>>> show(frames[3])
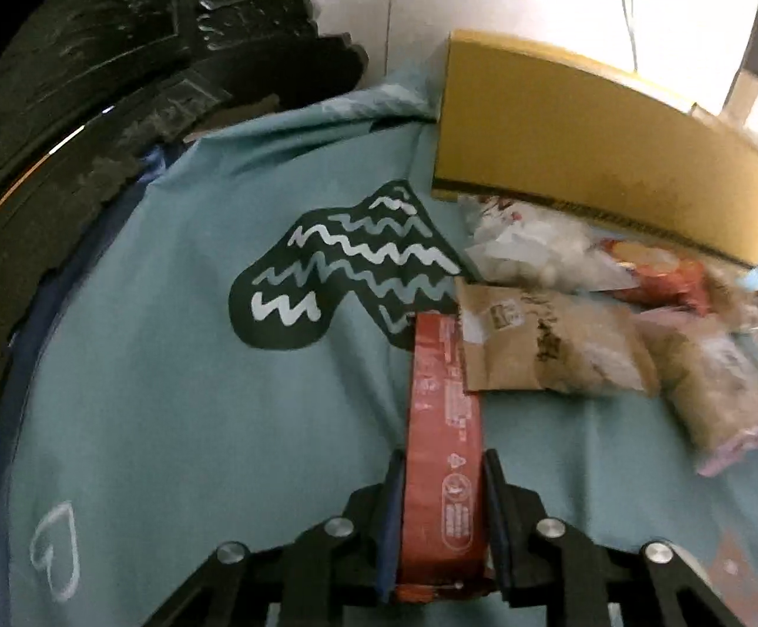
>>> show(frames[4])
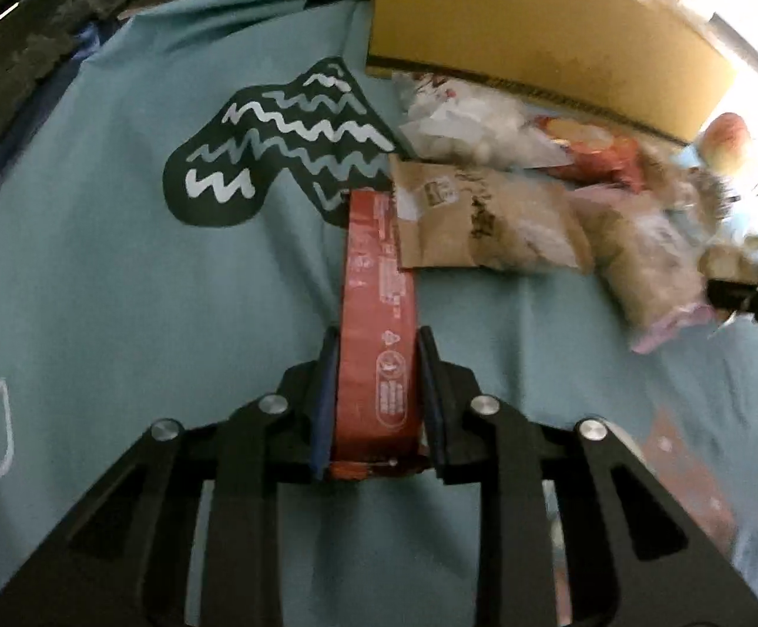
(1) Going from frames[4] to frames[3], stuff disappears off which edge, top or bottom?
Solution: bottom
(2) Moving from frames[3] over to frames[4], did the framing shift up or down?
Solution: down
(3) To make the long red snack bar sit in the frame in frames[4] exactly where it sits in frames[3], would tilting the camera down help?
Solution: no
